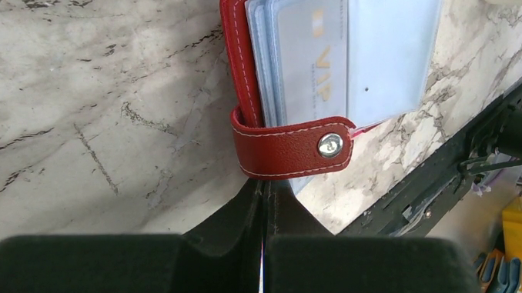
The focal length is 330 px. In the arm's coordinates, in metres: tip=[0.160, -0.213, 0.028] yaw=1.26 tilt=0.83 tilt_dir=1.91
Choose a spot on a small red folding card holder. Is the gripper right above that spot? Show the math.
Small red folding card holder: pixel (279, 154)
Going straight down, the gripper lands at: (239, 159)
Offset right in the picture ≈ -0.014 m, ignoring height (the point only appears right of the landing spot because of the viewpoint)
Offset up in the picture ≈ 0.024 m
Picture right, in the arm's axes = (cos(yaw), sin(yaw)) = (cos(1.26), sin(1.26)) = (0.306, 0.952)
Picture up, in the arm's axes = (-sin(yaw), cos(yaw)) = (-0.952, 0.306)
Move = offset right × picture right + offset up × picture up = -0.014 × (0.306, 0.952) + 0.024 × (-0.952, 0.306) = (-0.027, -0.006) m
Target = tip + move = (0.160, -0.213) + (-0.027, -0.006) = (0.133, -0.219) m
Distance to move = √((-0.027)² + (-0.006)²) = 0.028 m
Lined up (within 0.02 m)? 0.028 ≥ 0.02, so no
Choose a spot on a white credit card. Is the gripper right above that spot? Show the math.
White credit card: pixel (312, 19)
Going straight down, the gripper lands at: (239, 159)
Offset right in the picture ≈ 0.019 m
Offset up in the picture ≈ 0.066 m
Picture right, in the arm's axes = (cos(yaw), sin(yaw)) = (cos(1.26), sin(1.26)) = (0.306, 0.952)
Picture up, in the arm's axes = (-sin(yaw), cos(yaw)) = (-0.952, 0.306)
Move = offset right × picture right + offset up × picture up = 0.019 × (0.306, 0.952) + 0.066 × (-0.952, 0.306) = (-0.057, 0.038) m
Target = tip + move = (0.160, -0.213) + (-0.057, 0.038) = (0.103, -0.175) m
Distance to move = √((-0.057)² + 0.038²) = 0.069 m
Lined up (within 0.02 m)? 0.069 ≥ 0.02, so no
